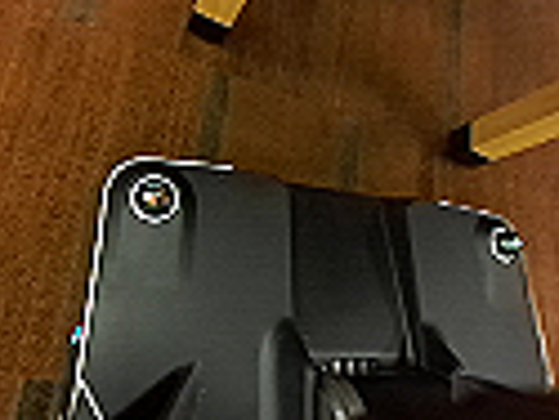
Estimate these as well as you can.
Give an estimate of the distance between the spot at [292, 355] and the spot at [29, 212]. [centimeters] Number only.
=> 50.7
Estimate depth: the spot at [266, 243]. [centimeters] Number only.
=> 49.3
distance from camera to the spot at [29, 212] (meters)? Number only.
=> 0.658
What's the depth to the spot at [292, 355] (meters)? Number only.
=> 0.442
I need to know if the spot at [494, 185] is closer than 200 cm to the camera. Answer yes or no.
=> Yes.
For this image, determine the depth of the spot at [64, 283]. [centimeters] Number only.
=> 66.2
